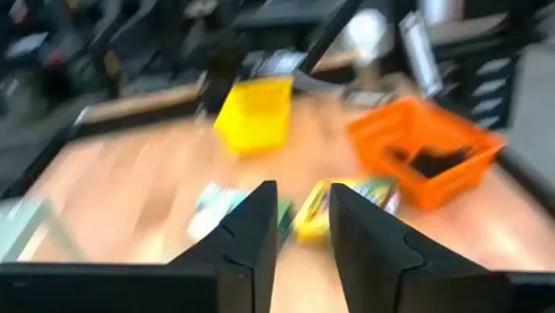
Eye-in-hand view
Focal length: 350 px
1. Is the orange basket at 409,126 less than 300 mm from the gripper's fingertips?
A: Yes
B: No
B: No
